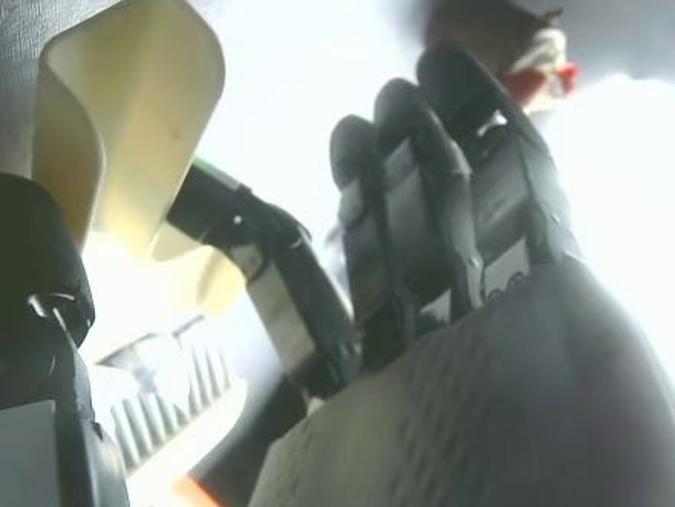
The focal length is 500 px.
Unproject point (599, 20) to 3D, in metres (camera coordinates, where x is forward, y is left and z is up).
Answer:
(0.308, -0.162, 0.144)

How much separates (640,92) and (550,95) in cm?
9.1

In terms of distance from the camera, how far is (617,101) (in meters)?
0.32

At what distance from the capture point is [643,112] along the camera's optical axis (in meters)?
0.31

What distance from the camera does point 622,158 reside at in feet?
1.11

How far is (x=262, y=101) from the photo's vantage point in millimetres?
204

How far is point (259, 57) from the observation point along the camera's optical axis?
0.18m

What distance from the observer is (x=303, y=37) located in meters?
0.20

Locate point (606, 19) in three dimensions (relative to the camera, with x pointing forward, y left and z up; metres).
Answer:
(0.304, -0.165, 0.144)

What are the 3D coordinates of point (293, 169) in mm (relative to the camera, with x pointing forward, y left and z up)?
(269, 23, 44)

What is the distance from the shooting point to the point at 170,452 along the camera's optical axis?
305mm

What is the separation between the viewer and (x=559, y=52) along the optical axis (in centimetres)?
25.9

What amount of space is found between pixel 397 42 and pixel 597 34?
0.15m

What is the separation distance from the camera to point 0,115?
123mm
